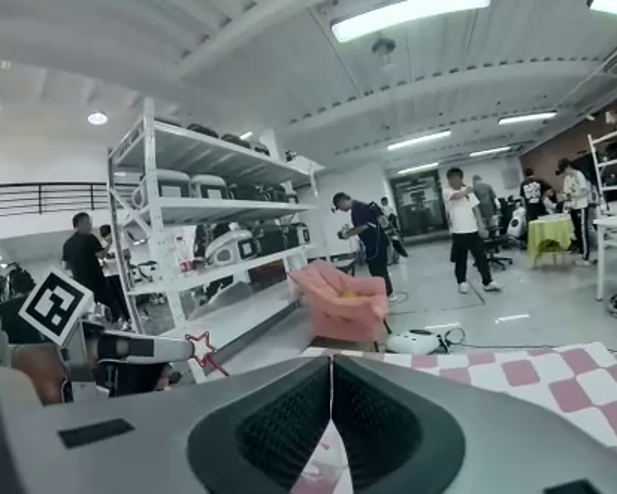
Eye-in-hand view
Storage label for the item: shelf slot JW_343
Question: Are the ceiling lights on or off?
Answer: The ceiling lights are on.

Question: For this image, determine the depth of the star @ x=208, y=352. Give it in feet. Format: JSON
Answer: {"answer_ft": 0.9}

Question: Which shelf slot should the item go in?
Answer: Slot JW_343

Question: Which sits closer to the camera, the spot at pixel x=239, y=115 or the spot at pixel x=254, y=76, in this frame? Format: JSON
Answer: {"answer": "spot at pixel x=254, y=76"}

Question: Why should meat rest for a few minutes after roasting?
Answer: Resting lets the juices settle back through the meat so it stays moist when cut.

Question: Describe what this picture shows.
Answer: A gripper points over a checkered surface in a large workshop-like room with metal shelves, a pink chair and several people standing around.

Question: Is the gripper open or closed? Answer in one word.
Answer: Closed

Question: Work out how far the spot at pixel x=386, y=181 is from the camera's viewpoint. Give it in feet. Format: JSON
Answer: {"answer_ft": 15.9}

